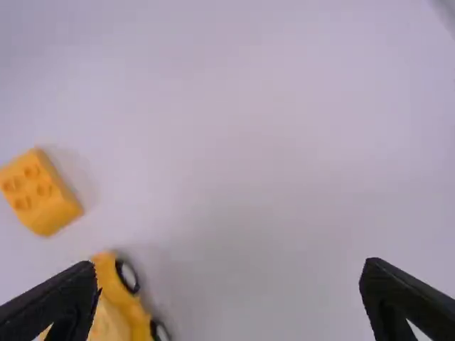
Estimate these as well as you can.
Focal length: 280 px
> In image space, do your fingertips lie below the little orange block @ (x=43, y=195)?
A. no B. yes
B
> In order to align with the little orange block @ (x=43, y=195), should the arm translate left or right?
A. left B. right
A
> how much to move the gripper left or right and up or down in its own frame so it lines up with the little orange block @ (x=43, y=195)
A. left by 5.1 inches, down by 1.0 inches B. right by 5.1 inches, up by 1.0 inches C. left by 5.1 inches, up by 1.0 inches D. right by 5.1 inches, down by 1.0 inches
A
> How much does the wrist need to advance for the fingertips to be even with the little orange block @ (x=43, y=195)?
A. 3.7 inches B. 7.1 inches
A
